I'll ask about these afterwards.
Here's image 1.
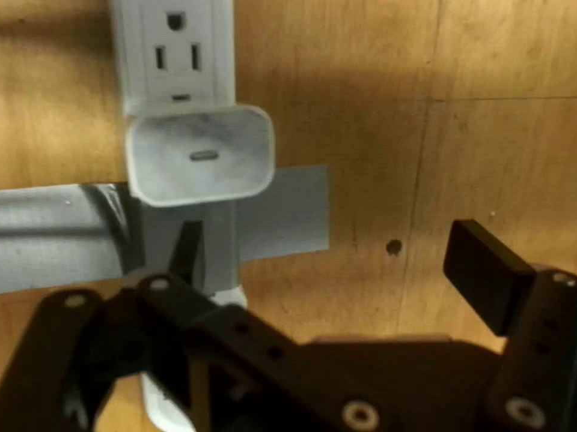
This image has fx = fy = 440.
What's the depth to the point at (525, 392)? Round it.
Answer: 7 cm
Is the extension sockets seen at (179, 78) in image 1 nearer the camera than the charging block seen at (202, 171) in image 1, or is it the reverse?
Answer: the charging block
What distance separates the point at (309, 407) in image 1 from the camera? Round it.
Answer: 7 cm
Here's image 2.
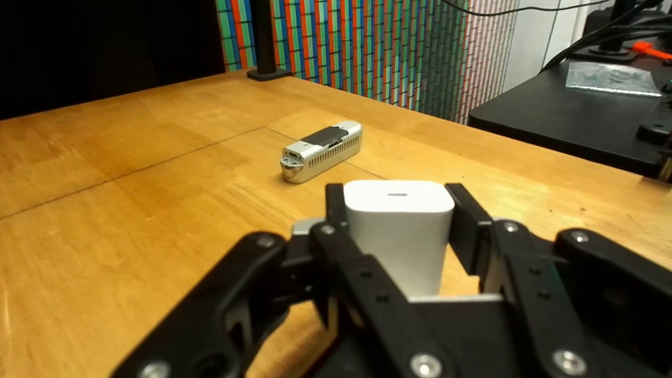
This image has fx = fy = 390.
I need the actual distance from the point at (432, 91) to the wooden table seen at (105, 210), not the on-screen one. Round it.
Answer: 118 cm
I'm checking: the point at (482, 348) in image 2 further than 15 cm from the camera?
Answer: no
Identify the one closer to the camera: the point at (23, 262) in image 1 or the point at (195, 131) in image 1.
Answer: the point at (195, 131) in image 1
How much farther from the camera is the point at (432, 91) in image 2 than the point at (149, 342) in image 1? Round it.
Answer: 118 cm
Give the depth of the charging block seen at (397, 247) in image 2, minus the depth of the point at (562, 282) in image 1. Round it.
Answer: 3 cm
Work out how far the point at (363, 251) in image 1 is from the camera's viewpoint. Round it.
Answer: 25 cm
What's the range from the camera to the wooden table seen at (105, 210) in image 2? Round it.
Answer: 27 cm
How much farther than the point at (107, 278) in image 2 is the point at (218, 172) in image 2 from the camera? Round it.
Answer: 10 cm
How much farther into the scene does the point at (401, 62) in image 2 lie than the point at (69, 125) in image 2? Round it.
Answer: 71 cm
